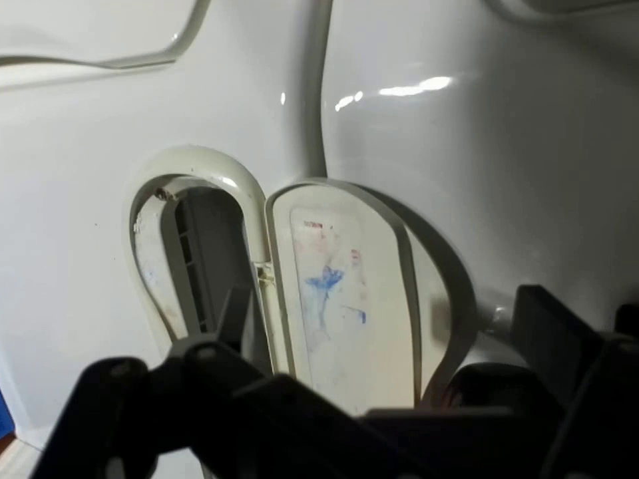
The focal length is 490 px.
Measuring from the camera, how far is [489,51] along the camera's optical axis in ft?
0.72

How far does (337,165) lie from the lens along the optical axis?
10.47 inches

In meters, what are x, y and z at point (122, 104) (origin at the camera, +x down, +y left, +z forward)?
(-0.094, 0.137, 0.333)

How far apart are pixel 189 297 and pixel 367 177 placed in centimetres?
19.0

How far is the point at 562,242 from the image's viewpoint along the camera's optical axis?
0.23 metres

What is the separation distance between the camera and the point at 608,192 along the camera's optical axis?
21.5cm

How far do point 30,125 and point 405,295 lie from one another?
13.36 inches

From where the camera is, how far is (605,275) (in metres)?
0.23

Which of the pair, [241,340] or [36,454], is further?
[36,454]

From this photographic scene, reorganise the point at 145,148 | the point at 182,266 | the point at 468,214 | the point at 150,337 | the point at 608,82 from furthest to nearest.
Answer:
the point at 150,337
the point at 182,266
the point at 145,148
the point at 468,214
the point at 608,82

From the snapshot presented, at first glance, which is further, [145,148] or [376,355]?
[145,148]

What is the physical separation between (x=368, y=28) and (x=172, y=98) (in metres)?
0.13

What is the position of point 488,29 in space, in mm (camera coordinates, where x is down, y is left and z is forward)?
(-92, -74, 220)

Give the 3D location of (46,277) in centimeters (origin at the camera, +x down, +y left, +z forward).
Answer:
(3.7, 26.6, 46.2)

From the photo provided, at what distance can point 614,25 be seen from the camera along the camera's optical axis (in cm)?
19.9

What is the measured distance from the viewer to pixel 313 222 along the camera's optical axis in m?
0.27

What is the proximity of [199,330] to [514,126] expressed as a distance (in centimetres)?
27.9

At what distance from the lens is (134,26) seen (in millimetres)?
324

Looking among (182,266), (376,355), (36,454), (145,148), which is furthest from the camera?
(36,454)

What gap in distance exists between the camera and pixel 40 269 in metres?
0.46

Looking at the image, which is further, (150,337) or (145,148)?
(150,337)

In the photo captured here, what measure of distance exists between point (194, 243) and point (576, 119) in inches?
10.49

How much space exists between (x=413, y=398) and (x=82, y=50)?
33.1 cm
